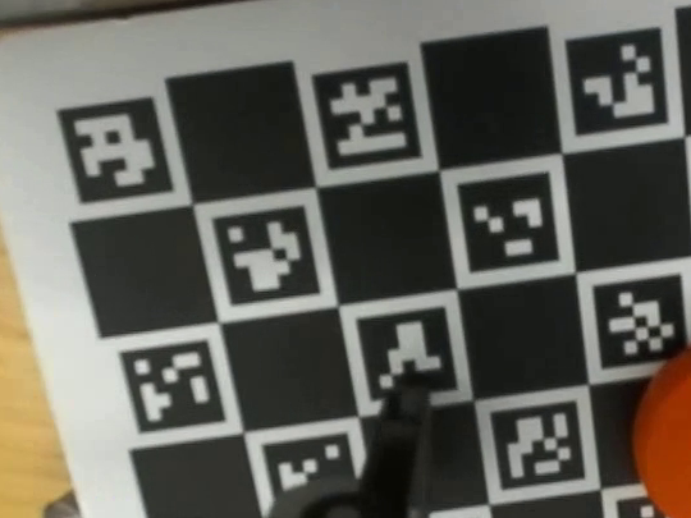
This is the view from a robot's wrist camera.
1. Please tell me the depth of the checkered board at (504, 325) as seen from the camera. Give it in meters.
0.16 meters.
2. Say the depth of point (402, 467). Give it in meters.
0.13 meters.
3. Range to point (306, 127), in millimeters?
153 millimeters.
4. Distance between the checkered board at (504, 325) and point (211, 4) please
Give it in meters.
0.07 meters.
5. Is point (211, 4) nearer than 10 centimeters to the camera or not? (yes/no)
No.
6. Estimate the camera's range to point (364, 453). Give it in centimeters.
16 centimeters.
